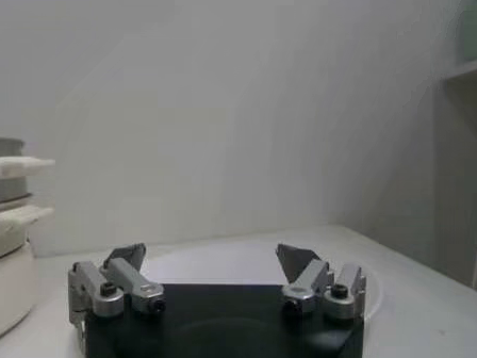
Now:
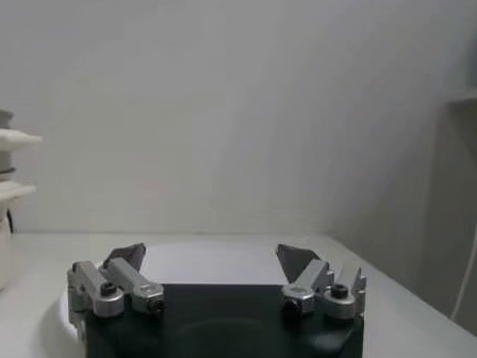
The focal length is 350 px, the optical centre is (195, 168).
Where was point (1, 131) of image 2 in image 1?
[16, 158]
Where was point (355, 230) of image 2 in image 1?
[366, 216]
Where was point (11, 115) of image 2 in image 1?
[23, 143]
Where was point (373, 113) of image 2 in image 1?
[368, 99]
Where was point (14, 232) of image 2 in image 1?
[37, 255]
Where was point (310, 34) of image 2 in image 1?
[297, 31]
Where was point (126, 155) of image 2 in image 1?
[133, 169]
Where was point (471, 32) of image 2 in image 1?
[453, 9]
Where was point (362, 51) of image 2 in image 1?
[350, 41]
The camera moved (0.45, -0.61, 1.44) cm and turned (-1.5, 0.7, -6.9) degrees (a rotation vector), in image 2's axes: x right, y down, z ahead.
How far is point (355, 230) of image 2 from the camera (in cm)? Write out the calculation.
Same point in image 1: (366, 216)
Lens distortion: small
Without the rotation = (366, 216) rotated by (1.5, -0.7, 6.9) degrees = (354, 226)
Shift in y = 226 - 230 = -4 px, too small to triangulate
Depth by eye ≈ 73.9 cm
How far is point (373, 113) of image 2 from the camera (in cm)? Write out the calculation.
Same point in image 1: (368, 99)
Lens distortion: small
Without the rotation = (368, 99) rotated by (1.5, -0.7, 6.9) degrees = (371, 111)
Shift in x = 371 - 373 = -2 px, too small to triangulate
Depth by eye ≈ 71.1 cm
